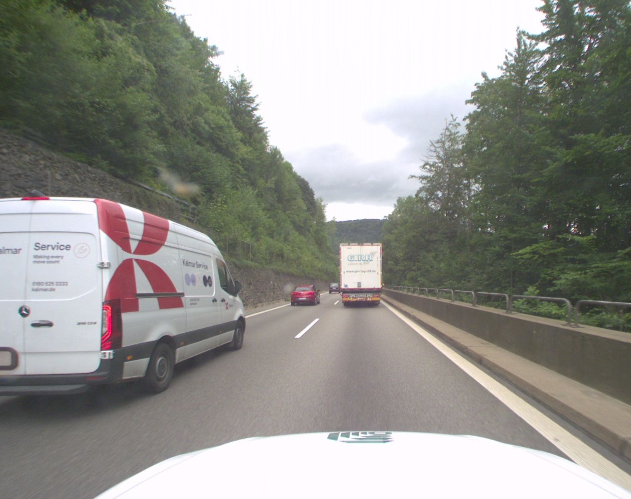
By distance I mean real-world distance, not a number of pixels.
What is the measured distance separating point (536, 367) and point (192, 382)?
17.5ft

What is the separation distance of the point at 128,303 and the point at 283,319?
466 inches

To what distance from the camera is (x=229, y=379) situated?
6.24 metres

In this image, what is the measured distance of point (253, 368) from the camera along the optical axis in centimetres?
710

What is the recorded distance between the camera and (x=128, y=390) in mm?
4863

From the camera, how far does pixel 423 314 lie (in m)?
15.8

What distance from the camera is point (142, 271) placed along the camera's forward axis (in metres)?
5.46

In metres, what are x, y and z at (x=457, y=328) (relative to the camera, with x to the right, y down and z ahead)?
(4.14, 2.25, 10.92)

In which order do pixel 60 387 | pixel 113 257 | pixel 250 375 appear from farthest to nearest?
pixel 250 375, pixel 113 257, pixel 60 387

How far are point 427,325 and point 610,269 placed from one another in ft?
22.8

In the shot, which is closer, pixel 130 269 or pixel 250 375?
pixel 130 269

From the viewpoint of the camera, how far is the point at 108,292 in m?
4.68

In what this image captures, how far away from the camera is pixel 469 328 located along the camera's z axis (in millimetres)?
10149

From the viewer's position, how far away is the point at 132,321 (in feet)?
16.6

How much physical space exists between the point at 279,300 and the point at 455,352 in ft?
80.0

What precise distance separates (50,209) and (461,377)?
573 centimetres

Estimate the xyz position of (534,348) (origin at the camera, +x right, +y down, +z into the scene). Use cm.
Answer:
(373, 165, 626)

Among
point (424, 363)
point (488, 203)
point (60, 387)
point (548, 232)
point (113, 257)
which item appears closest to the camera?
point (60, 387)

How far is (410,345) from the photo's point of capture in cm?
904

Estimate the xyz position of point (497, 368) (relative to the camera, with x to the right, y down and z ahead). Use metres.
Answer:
(3.00, 1.91, 6.06)

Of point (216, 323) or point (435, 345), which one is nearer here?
point (216, 323)

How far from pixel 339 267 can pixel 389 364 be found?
1603cm

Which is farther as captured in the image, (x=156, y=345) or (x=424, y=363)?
(x=424, y=363)
